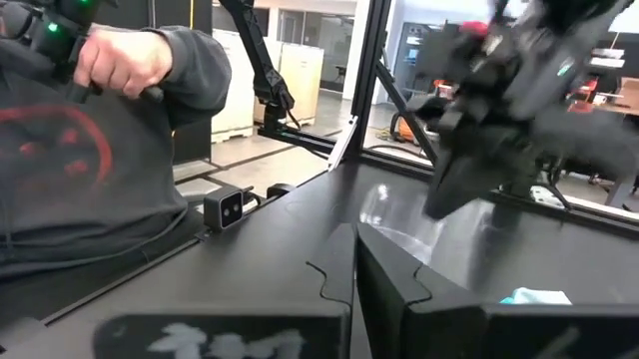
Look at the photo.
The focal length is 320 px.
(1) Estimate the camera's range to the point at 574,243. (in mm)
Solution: 505
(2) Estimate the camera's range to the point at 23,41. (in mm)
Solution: 343
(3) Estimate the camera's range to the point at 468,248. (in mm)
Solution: 457
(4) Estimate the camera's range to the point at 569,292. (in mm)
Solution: 392
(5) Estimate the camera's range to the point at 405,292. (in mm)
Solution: 61
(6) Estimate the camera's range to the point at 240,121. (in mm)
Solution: 3199
